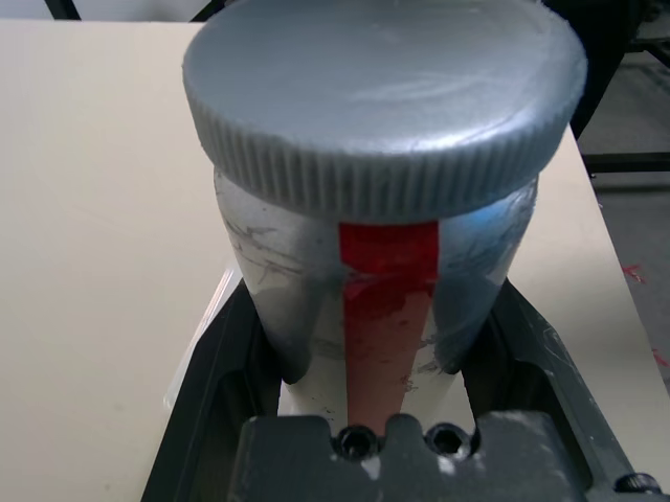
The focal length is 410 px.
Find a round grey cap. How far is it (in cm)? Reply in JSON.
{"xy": [348, 110], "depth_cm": 5.1}
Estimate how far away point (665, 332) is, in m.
0.992
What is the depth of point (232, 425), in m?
0.081
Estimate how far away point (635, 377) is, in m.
0.248
